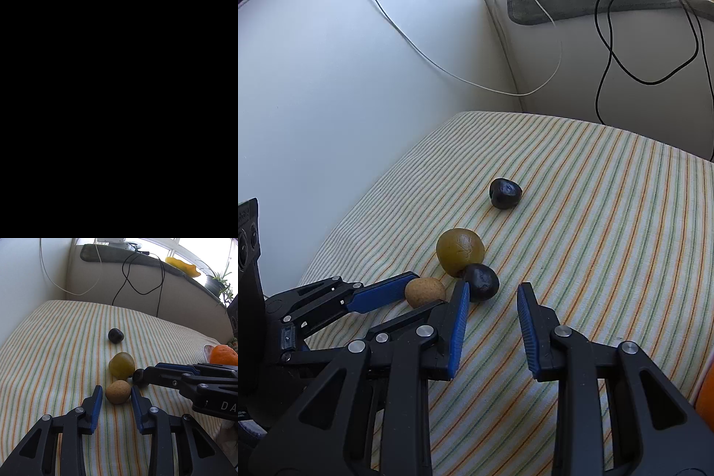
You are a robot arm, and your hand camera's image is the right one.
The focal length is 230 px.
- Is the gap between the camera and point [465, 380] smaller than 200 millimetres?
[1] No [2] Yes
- 2
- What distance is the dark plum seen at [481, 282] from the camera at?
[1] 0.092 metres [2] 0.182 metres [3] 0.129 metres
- 3
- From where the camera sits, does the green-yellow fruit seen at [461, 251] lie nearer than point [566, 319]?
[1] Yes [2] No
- 2
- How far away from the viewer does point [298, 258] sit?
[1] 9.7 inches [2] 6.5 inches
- 1
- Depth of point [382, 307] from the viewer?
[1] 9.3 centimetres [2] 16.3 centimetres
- 2
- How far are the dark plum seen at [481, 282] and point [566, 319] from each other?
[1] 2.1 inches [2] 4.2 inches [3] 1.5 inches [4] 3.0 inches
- 1
